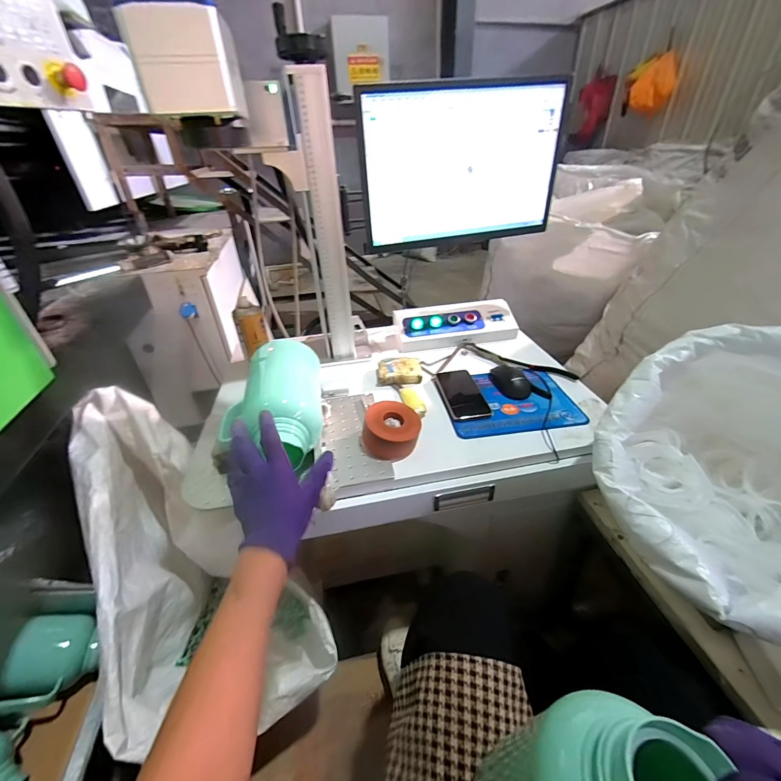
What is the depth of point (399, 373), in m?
0.832
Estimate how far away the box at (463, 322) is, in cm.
98.9
